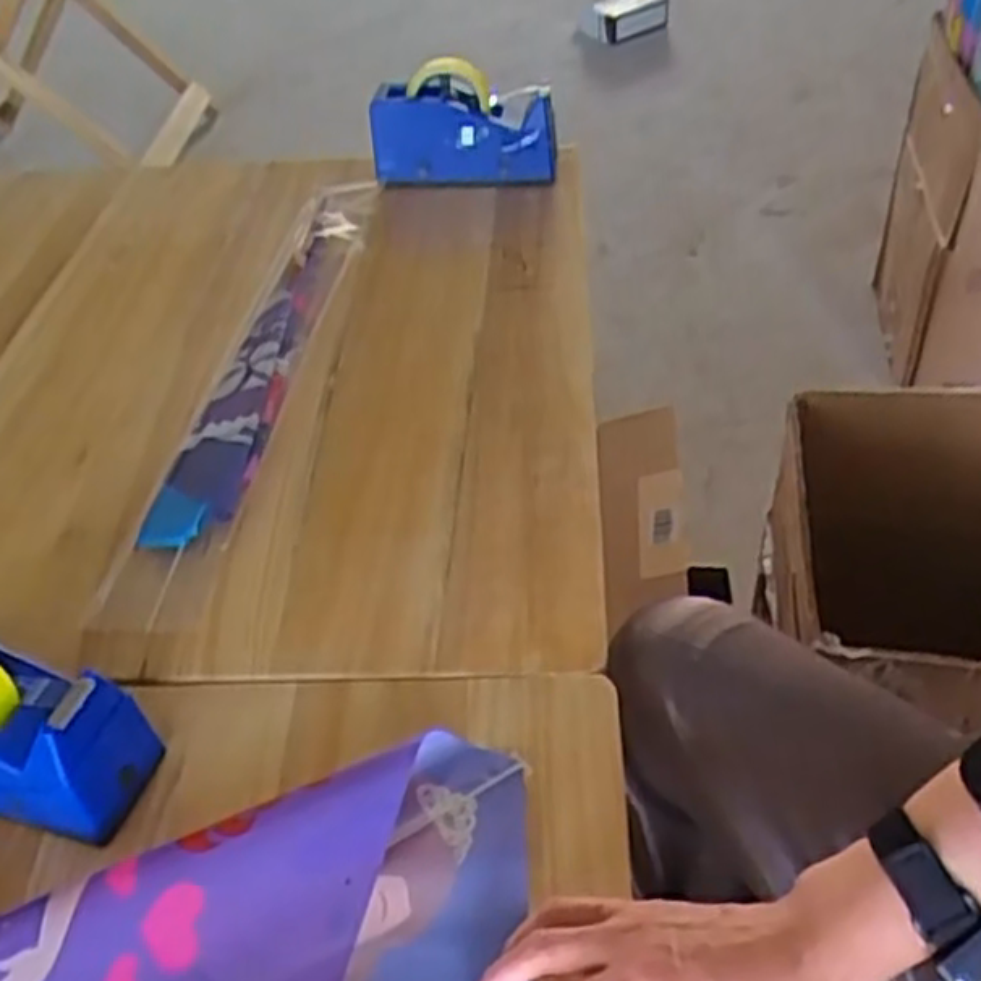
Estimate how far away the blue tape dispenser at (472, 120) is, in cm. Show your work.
Opposite edges: (369, 121), (554, 121)
Real size ≈ 20.4 cm
Size in the image = 554 - 369 = 185 px
Focal length ≈ 1030 px
Distance from the camera = focal length * real size / size in the image = 1030 * 20.4 / 185 = 113.6 cm
